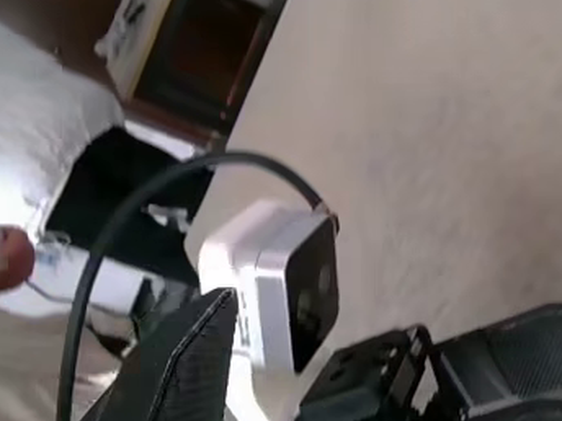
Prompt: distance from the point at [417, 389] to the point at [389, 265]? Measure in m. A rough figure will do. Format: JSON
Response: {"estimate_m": 0.16}

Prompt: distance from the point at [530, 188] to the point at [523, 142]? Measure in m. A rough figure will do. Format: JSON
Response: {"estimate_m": 0.03}

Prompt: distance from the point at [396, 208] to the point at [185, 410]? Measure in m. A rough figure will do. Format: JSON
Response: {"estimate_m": 0.31}

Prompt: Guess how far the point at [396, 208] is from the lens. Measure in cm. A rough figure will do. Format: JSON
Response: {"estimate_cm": 38}

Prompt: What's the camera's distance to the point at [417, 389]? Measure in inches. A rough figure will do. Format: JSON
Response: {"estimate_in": 8}

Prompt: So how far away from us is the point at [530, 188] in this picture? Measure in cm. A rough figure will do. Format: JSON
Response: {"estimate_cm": 28}

